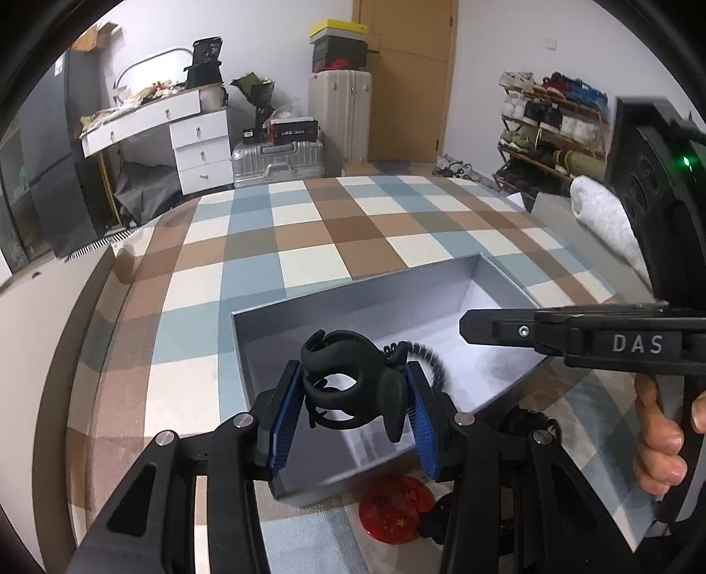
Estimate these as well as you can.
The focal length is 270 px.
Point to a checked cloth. (309, 229)
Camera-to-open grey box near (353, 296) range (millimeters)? 169 mm
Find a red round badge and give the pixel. (392, 512)
